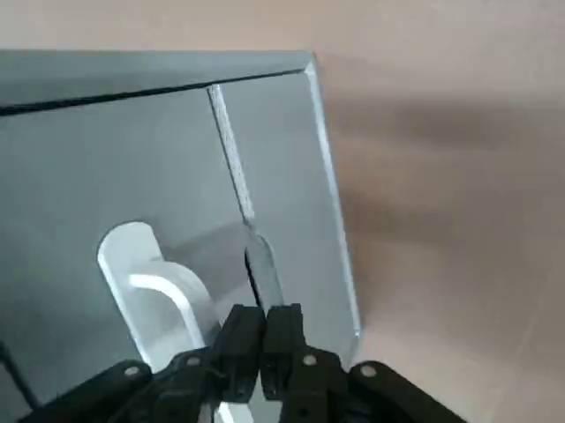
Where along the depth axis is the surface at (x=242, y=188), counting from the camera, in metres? 0.230
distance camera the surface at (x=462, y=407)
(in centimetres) 42.0
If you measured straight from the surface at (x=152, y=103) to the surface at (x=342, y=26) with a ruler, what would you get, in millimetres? 218
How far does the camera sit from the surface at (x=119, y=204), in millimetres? 151
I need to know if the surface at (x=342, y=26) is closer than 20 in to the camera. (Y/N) Y.
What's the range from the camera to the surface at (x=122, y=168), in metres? 0.153
